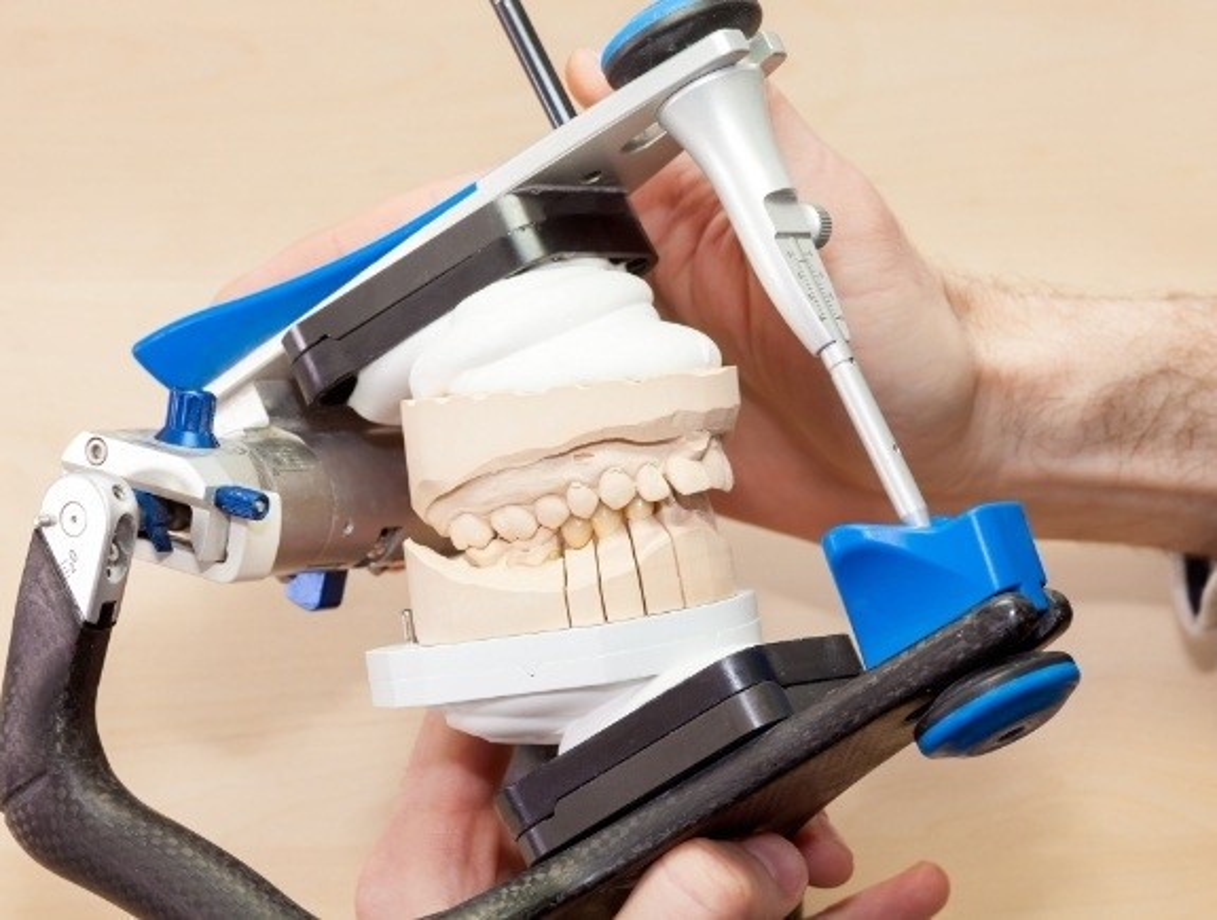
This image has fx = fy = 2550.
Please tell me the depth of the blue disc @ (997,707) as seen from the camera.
0.460 m
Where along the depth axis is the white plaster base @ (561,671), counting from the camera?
0.496 m
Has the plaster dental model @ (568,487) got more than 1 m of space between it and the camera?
no
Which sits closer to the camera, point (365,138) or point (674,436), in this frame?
point (674,436)
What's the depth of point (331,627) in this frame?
0.693 m
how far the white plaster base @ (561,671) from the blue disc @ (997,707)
0.087 m
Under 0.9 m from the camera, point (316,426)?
yes
